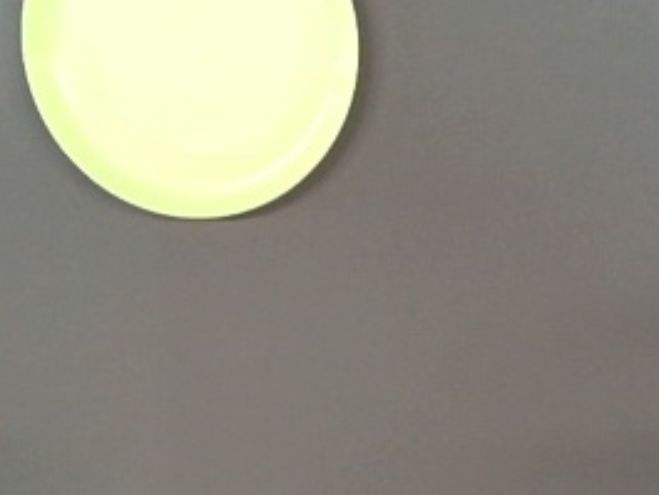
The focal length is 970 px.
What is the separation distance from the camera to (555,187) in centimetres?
57.3

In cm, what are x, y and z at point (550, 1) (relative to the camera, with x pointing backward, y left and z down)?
(-55.5, -12.4, -13.6)

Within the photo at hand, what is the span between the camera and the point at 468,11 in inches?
21.98

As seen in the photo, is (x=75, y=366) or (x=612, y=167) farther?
(x=75, y=366)

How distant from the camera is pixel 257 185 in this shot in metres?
0.572

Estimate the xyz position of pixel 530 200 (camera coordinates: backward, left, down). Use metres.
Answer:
(-0.575, -0.120, -0.027)

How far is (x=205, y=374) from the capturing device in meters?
0.604

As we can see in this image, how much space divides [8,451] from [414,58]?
13.94 inches

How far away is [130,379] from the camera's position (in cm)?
60.8

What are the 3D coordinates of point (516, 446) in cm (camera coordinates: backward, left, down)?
(-60.3, -12.0, 12.7)

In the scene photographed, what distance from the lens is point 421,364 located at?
59.6 centimetres

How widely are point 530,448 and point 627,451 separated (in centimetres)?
6.3

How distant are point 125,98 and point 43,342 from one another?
15.9cm

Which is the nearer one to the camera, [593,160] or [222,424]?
[593,160]

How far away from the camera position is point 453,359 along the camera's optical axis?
59.5 centimetres

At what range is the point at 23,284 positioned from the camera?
60.0 cm

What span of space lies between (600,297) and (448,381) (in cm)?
10.6

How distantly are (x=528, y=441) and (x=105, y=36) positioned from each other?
350 millimetres

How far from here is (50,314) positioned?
0.602 meters

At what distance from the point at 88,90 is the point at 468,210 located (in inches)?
9.04
